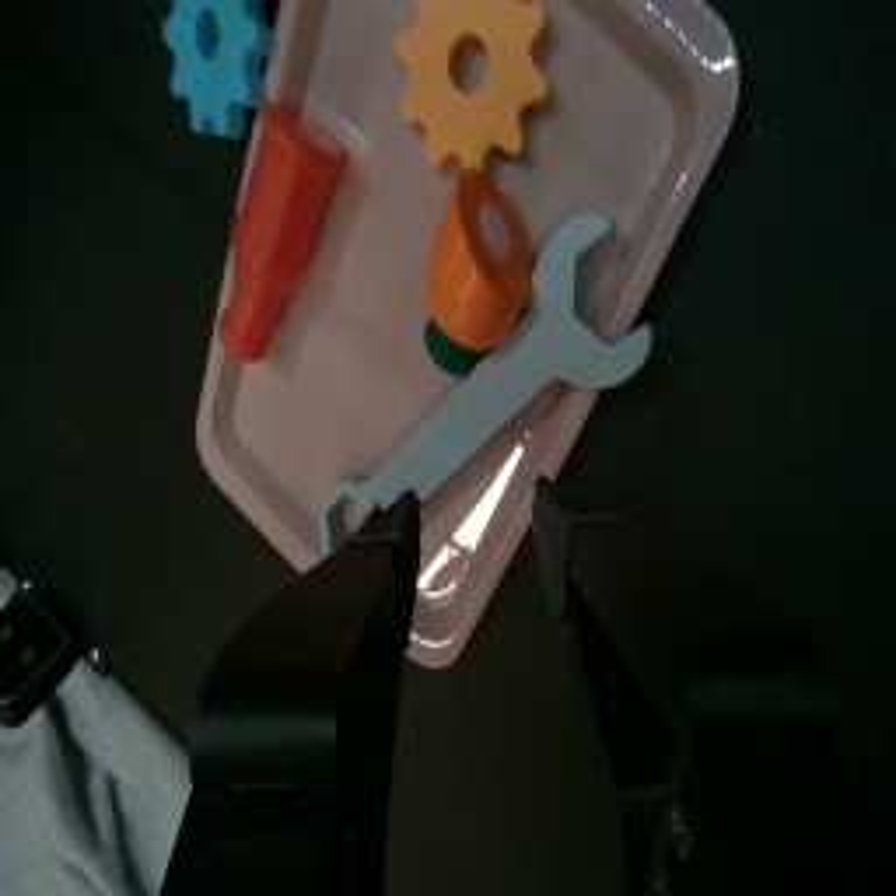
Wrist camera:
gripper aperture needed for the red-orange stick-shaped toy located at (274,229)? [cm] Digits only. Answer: 3.1
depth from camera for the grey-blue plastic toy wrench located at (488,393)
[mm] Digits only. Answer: 207
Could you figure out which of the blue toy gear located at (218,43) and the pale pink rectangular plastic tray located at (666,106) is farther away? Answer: blue toy gear
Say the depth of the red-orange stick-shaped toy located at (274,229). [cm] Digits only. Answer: 20.3
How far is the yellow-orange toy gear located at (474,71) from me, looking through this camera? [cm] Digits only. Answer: 18.8
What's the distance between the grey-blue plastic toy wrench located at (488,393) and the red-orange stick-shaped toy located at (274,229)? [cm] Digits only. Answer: 9.2
